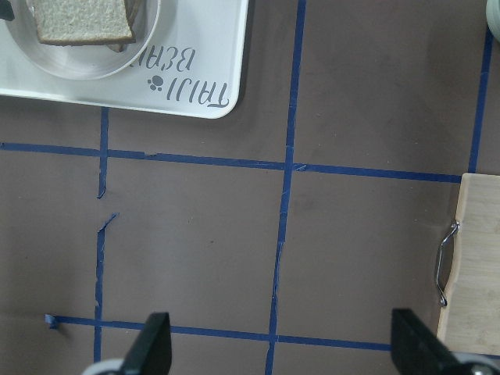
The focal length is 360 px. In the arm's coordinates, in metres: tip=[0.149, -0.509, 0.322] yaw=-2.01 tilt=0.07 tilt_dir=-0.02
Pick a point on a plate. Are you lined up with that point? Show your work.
Plate: at (83, 62)
Where the gripper would land: (268, 218)
Error right in the picture ≈ -0.234 m
Error up in the picture ≈ 0.208 m
Picture right, in the arm's axes = (cos(yaw), sin(yaw)) = (cos(-2.01), sin(-2.01)) = (-0.425, -0.905)
Picture up, in the arm's axes = (-sin(yaw), cos(yaw)) = (0.905, -0.425)
Move = error right × picture right + error up × picture up = -0.234 × (-0.425, -0.905) + 0.208 × (0.905, -0.425) = (0.288, 0.123) m
Goal = tip + move = (0.149, -0.509) + (0.288, 0.123) = (0.437, -0.386) m
Length of the move = √(0.288² + 0.123²) = 0.313 m
Lined up (within 0.02 m)? 0.313 ≥ 0.02, so no
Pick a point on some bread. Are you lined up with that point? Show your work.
Bread: at (66, 23)
Where the gripper would land: (268, 218)
Error right in the picture ≈ -0.232 m
Error up in the picture ≈ 0.242 m
Picture right, in the arm's axes = (cos(yaw), sin(yaw)) = (cos(-2.01), sin(-2.01)) = (-0.425, -0.905)
Picture up, in the arm's axes = (-sin(yaw), cos(yaw)) = (0.905, -0.425)
Move = error right × picture right + error up × picture up = -0.232 × (-0.425, -0.905) + 0.242 × (0.905, -0.425) = (0.318, 0.107) m
Goal = tip + move = (0.149, -0.509) + (0.318, 0.107) = (0.467, -0.402) m
Length of the move = √(0.318² + 0.107²) = 0.336 m
Lined up (within 0.02 m)? 0.336 ≥ 0.02, so no
